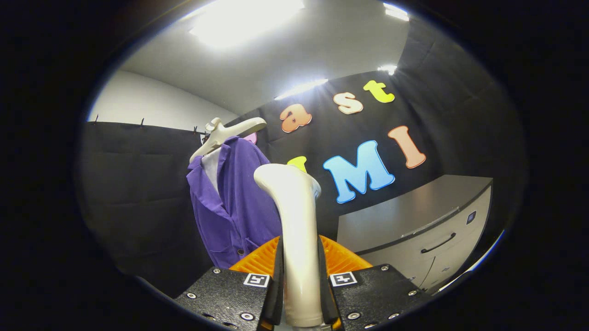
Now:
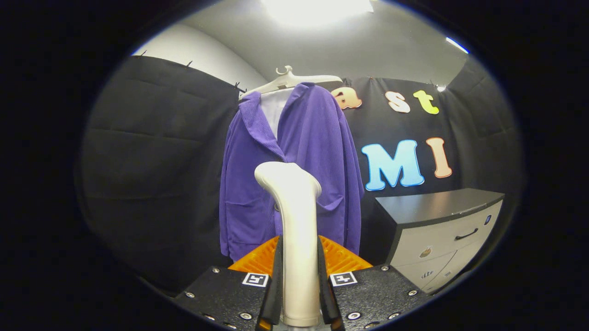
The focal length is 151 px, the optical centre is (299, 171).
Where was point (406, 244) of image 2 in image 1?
hidden
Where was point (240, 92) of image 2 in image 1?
[201, 135]
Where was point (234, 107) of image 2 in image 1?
hidden
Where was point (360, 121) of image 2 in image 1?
[314, 137]
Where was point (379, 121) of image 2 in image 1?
[334, 130]
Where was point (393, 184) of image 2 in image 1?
[362, 191]
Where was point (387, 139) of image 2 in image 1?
[346, 148]
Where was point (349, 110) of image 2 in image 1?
[301, 128]
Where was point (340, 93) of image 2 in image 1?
[289, 112]
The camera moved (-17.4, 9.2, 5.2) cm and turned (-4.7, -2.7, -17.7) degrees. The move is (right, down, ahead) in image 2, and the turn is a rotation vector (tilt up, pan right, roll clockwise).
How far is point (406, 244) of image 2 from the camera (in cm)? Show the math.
Same point in image 1: hidden, so can't triangulate
Estimated depth ≈ 23.5 cm
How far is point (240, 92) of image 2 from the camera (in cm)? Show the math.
Same point in image 1: (201, 135)
Lens distortion: too large to triangulate
Estimated depth ≈ 122.1 cm
